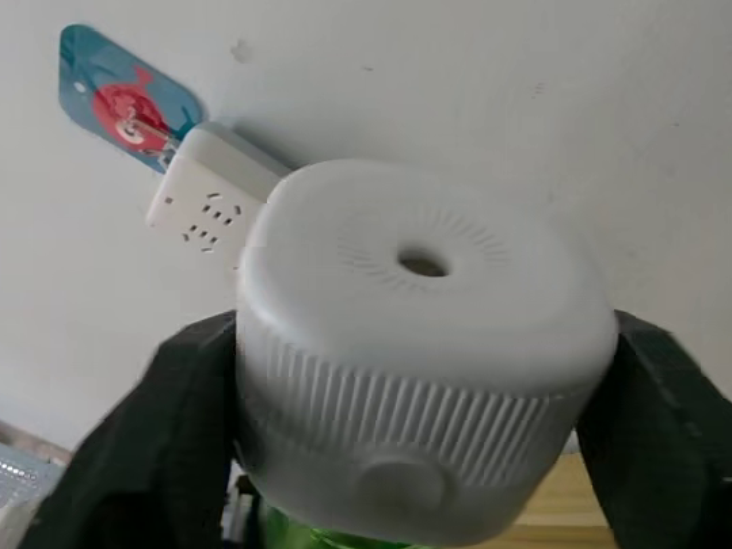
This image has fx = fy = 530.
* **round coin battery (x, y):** Not in frame.
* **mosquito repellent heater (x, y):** [415, 363]
